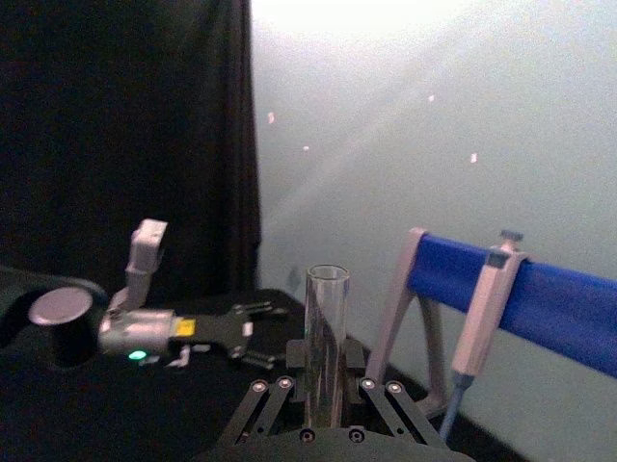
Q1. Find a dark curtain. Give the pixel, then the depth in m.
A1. <126, 126>, 0.926 m

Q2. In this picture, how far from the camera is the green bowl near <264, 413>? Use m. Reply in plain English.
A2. I can't spot any green bowl.

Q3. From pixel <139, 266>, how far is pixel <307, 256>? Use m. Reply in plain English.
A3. About 0.542 m.

